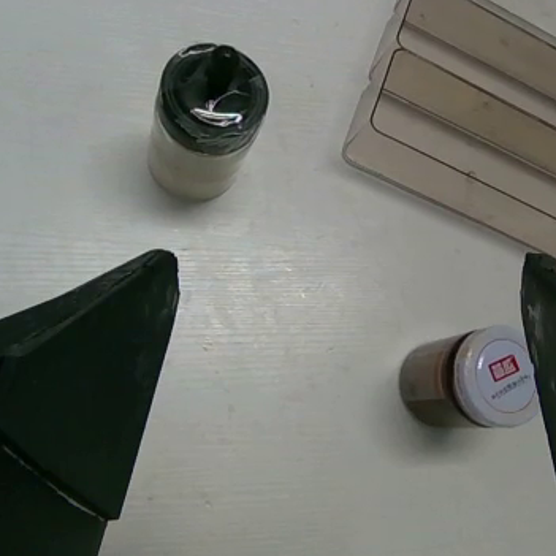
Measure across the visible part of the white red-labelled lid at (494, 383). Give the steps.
Actual size ≈ 5.7 cm
Opposite edges: (488, 329), (499, 426)
Size in pixels = √((499 - 488)² + (426 - 329)²) = 98 px
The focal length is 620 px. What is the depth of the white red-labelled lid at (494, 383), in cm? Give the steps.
Depth = focal length × actual size / size in pixels = 620 × 5.7 / 98 = 36.1 cm
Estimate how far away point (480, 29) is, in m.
0.60
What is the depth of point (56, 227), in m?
0.40
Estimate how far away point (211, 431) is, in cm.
39.6
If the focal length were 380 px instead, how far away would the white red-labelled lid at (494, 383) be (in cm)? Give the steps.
Depth = focal length × actual size / size in pixels = 380 × 5.7 / 98 = 22.1 cm
